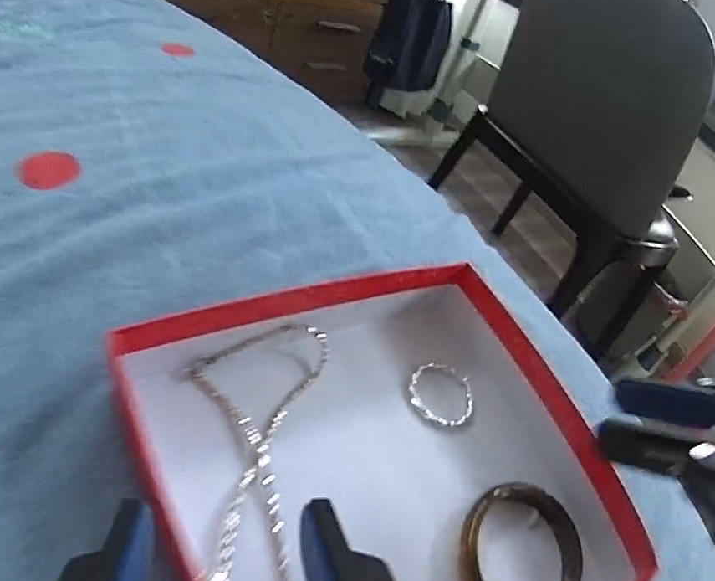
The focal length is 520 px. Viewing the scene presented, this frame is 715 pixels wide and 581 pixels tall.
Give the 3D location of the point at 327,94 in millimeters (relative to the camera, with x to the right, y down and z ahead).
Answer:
(-75, -699, 1745)

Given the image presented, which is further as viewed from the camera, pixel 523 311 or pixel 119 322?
pixel 523 311

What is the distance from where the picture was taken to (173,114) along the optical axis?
0.400 m

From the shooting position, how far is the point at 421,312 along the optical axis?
0.304m

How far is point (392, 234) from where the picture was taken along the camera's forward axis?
1.190ft

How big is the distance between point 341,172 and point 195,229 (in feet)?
0.504

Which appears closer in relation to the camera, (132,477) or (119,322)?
(132,477)

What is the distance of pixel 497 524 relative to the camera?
9.02 inches

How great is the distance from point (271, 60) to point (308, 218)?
4.544 ft

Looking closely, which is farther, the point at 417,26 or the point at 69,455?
the point at 417,26

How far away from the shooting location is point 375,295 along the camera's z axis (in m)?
0.273

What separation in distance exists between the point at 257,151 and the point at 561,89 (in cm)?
69.4

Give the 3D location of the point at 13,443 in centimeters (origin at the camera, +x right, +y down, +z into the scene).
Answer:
(-13.8, 5.9, 16.7)

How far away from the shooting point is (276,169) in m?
0.371

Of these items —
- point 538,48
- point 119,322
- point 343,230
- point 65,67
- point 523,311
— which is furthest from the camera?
point 538,48

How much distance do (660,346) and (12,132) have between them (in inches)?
59.71

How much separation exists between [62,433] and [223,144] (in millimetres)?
266

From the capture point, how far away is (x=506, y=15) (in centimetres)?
151.6

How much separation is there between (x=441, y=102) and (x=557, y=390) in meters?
1.698

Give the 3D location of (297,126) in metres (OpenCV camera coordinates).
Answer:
(-0.049, -0.151, 0.457)

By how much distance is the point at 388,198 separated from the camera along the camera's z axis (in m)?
0.402

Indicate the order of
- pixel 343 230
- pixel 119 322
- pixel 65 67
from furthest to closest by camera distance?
pixel 65 67
pixel 343 230
pixel 119 322

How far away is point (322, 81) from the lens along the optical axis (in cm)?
169.4
